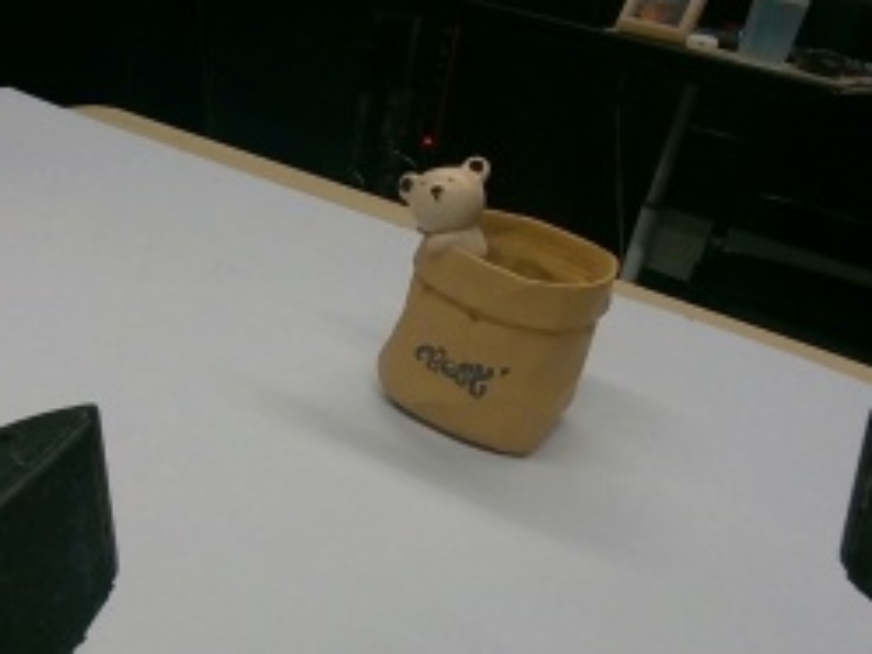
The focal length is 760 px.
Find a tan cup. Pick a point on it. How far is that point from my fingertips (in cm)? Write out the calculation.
Where the fingertips would meet: pixel (472, 428), depth ≈ 11.2 cm
Tan cup: pixel (481, 358), depth ≈ 28.7 cm
Ahead = object depth − fingertip depth = 28.7 − 11.2 = 17.5 cm
Right of the fingertips ≈ 1.7 cm
Down from the fingertips ≈ -1.6 cm
Total distance = √(ahead² + right² + down²) = √(17.5² + 1.7² + (-1.6)²) = 17.7 cm
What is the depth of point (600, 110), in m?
1.885
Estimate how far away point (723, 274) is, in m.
1.205
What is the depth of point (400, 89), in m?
2.035
